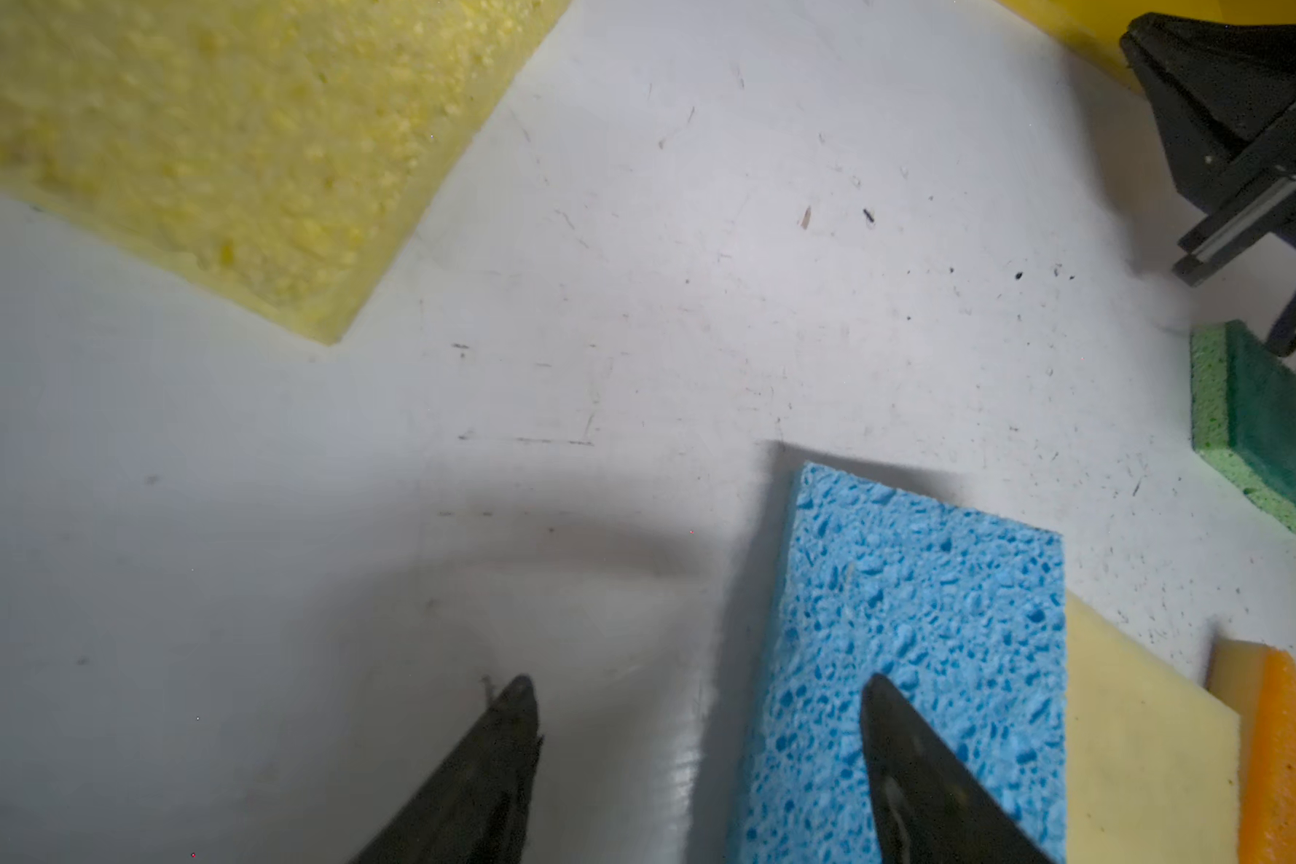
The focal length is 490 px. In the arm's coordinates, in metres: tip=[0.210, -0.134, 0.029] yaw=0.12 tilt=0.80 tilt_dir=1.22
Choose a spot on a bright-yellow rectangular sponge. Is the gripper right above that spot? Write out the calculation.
Bright-yellow rectangular sponge: pixel (250, 130)
Spot straight below the gripper: (650, 672)
Error right in the picture ~ -0.082 m
Error up in the picture ~ 0.095 m
Picture right, in the arm's axes = (cos(yaw), sin(yaw)) = (cos(0.12), sin(0.12)) = (0.993, 0.120)
Picture up, in the arm's axes = (-sin(yaw), cos(yaw)) = (-0.120, 0.993)
Move = error right * picture right + error up * picture up = -0.082 * (0.993, 0.120) + 0.095 * (-0.120, 0.993) = (-0.093, 0.084) m
Target = tip + move = (0.210, -0.134) + (-0.093, 0.084) = (0.117, -0.050) m
Length of the move = sqrt((-0.093)**2 + 0.084**2) = 0.125 m
Lined up (within 0.02 m)? 0.125 >= 0.02, so no
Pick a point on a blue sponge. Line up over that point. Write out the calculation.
Blue sponge: pixel (920, 588)
Spot straight below the gripper: (650, 672)
Error right in the picture ~ 0.065 m
Error up in the picture ~ 0.015 m
Picture right, in the arm's axes = (cos(yaw), sin(yaw)) = (cos(0.12), sin(0.12)) = (0.993, 0.120)
Picture up, in the arm's axes = (-sin(yaw), cos(yaw)) = (-0.120, 0.993)
Move = error right * picture right + error up * picture up = 0.065 * (0.993, 0.120) + 0.015 * (-0.120, 0.993) = (0.063, 0.023) m
Target = tip + move = (0.210, -0.134) + (0.063, 0.023) = (0.273, -0.111) m
Length of the move = sqrt(0.063**2 + 0.023**2) = 0.067 m
Lined up already (within 0.02 m)? 0.067 >= 0.02, so no
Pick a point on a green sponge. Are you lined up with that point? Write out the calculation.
Green sponge: pixel (1270, 440)
Spot straight below the gripper: (650, 672)
Error right in the picture ~ 0.309 m
Error up in the picture ~ 0.067 m
Picture right, in the arm's axes = (cos(yaw), sin(yaw)) = (cos(0.12), sin(0.12)) = (0.993, 0.120)
Picture up, in the arm's axes = (-sin(yaw), cos(yaw)) = (-0.120, 0.993)
Move = error right * picture right + error up * picture up = 0.309 * (0.993, 0.120) + 0.067 * (-0.120, 0.993) = (0.299, 0.104) m
Target = tip + move = (0.210, -0.134) + (0.299, 0.104) = (0.509, -0.030) m
Length of the move = sqrt(0.299**2 + 0.104**2) = 0.317 m
Lined up (within 0.02 m)? 0.317 >= 0.02, so no
